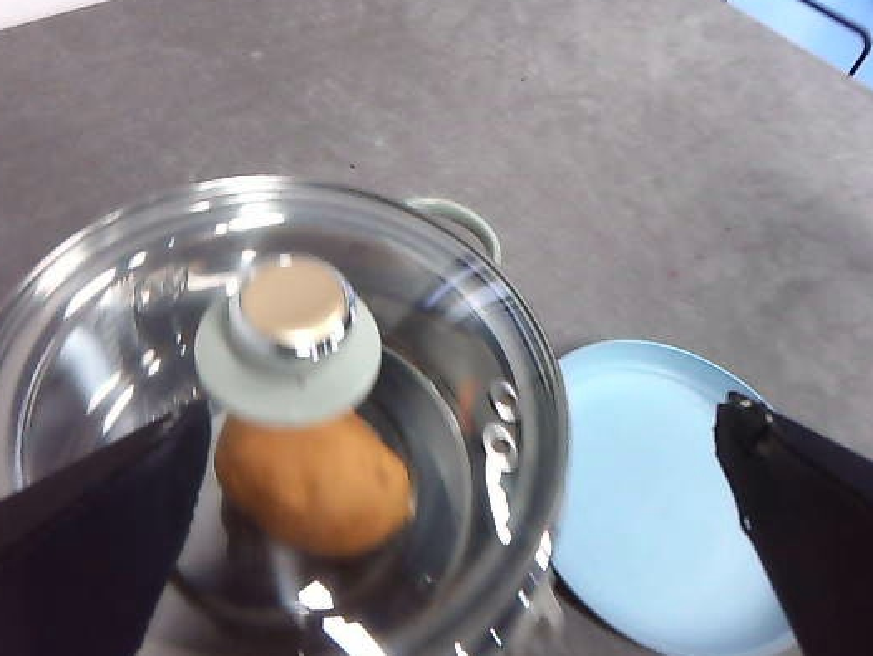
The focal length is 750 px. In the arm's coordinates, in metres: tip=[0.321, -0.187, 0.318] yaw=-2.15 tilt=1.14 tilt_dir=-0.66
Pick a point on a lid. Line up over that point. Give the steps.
Lid: at (254, 401)
Spot straight below the gripper: below the picture
Offset right in the picture ≈ -0.056 m
Offset up in the picture ≈ 0.088 m
Picture right, in the arm's axes = (cos(yaw), sin(yaw)) = (cos(-2.15), sin(-2.15)) = (-0.547, -0.837)
Picture up, in the arm's axes = (-sin(yaw), cos(yaw)) = (0.837, -0.547)
Move = offset right · picture right + offset up · picture up = -0.056 · (-0.547, -0.837) + 0.088 · (0.837, -0.547) = (0.104, -0.001) m
Target = tip + move = (0.321, -0.187) + (0.104, -0.001) = (0.425, -0.188) m
Length of the move = √(0.104² + (-0.001)²) = 0.104 m
Lined up before moving (within 0.02 m)? 0.104 ≥ 0.02, so no
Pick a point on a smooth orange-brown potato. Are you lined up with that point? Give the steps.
Smooth orange-brown potato: at (314, 484)
Spot straight below the gripper: below the picture
Offset right in the picture ≈ -0.033 m
Offset up in the picture ≈ 0.089 m
Picture right, in the arm's axes = (cos(yaw), sin(yaw)) = (cos(-2.15), sin(-2.15)) = (-0.547, -0.837)
Picture up, in the arm's axes = (-sin(yaw), cos(yaw)) = (0.837, -0.547)
Move = offset right · picture right + offset up · picture up = -0.033 · (-0.547, -0.837) + 0.089 · (0.837, -0.547) = (0.093, -0.021) m
Target = tip + move = (0.321, -0.187) + (0.093, -0.021) = (0.414, -0.208) m
Length of the move = √(0.093² + (-0.021)²) = 0.095 m
Lined up (within 0.02 m)? 0.095 ≥ 0.02, so no
